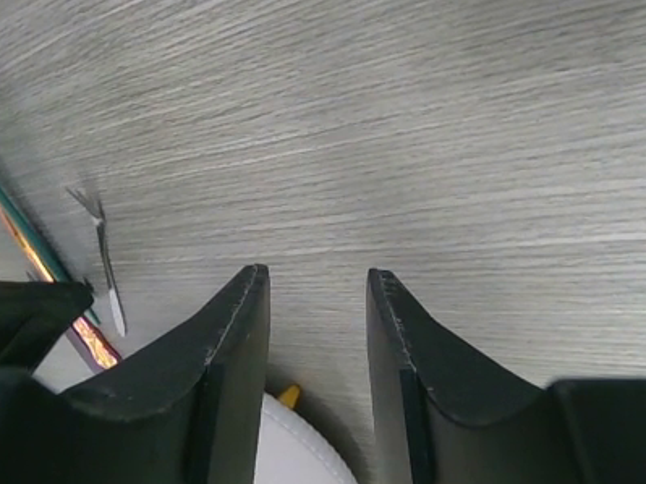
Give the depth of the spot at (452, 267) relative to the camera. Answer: 9.2 in
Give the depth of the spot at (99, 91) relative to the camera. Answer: 11.0 in
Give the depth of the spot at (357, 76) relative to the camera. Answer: 8.1 in
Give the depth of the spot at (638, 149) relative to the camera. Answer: 6.8 in
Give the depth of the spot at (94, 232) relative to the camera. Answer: 13.9 in
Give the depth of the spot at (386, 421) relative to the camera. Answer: 3.9 in
